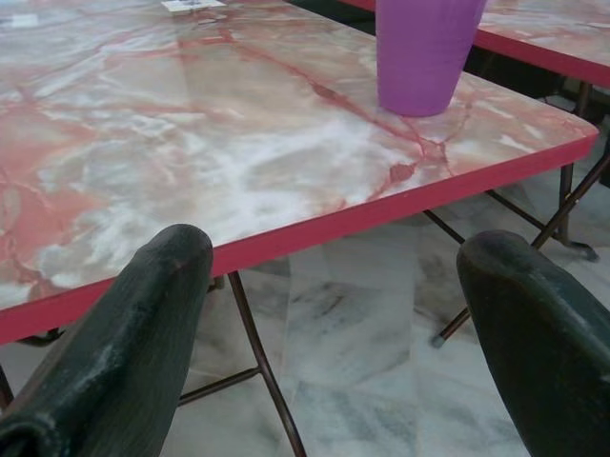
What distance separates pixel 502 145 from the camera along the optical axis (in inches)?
9.75

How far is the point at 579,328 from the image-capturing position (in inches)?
2.45

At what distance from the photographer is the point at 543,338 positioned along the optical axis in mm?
67

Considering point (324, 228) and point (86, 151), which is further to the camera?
point (86, 151)

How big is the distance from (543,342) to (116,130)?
28.7cm

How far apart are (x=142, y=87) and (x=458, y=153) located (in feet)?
0.916

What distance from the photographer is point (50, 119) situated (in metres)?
0.292

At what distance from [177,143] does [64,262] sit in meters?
0.115

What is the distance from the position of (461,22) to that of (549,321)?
0.228 meters

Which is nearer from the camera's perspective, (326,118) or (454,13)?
(454,13)

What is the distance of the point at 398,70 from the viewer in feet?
0.873

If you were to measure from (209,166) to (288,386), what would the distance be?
745 mm

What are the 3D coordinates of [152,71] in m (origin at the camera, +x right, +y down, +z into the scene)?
(-0.159, -0.152, 0.378)

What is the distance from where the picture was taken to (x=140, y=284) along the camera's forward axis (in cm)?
7.0

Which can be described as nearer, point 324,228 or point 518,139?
point 324,228

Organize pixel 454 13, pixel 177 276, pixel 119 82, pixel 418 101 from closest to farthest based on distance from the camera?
pixel 177 276 → pixel 454 13 → pixel 418 101 → pixel 119 82

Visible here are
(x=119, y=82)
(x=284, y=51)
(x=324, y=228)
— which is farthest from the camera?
(x=284, y=51)

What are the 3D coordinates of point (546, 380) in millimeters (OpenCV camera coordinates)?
(41, 27, 66)

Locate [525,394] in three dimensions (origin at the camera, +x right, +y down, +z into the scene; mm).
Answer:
(40, 32, 71)

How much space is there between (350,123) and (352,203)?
0.324 ft

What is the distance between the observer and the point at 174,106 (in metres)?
0.307

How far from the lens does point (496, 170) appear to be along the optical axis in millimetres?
231

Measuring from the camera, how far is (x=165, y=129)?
0.898 ft
